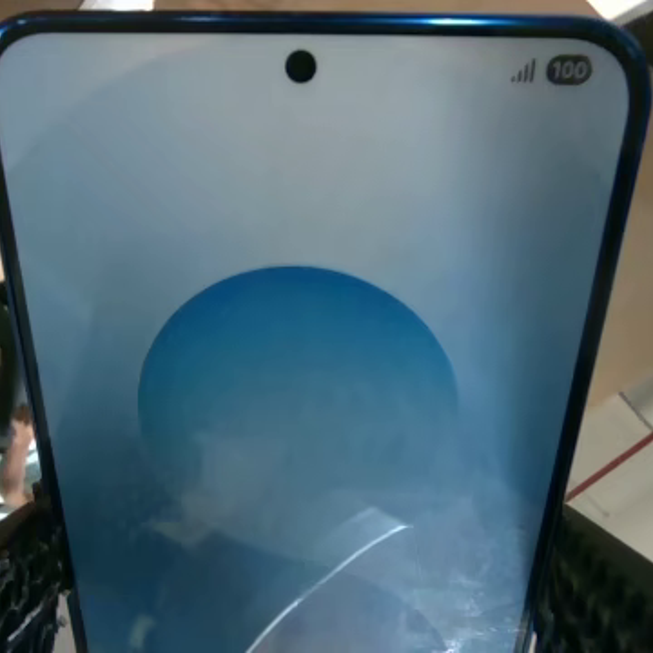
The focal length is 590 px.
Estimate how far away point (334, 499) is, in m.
0.088
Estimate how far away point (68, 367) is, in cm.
8.1
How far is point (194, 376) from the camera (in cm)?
8.1
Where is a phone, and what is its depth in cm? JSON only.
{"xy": [311, 193], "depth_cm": 7.1}
